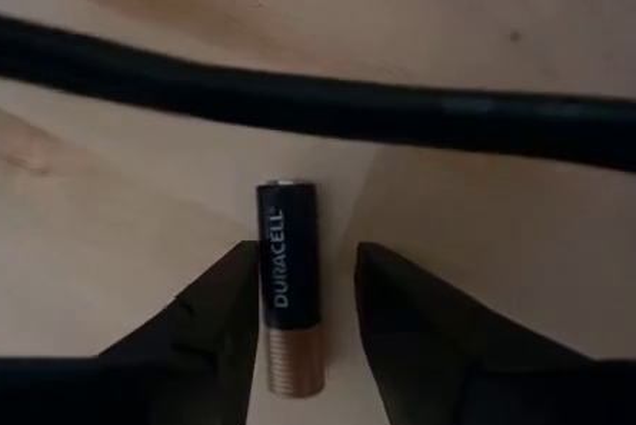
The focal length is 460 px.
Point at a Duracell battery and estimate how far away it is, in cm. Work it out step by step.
Location: (289, 233)
Edge pixels: (285, 180), (296, 397)
Apparent size = √((296 - 285)² + (397 - 180)²) = 217 px
Actual size ≈ 4.2 cm
Distance from the camera = focal length × actual size / apparent size = 460 × 4.2 / 217 = 8.9 cm
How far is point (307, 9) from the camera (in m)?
0.087
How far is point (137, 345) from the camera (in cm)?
6.0
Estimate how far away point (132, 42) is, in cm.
10.2
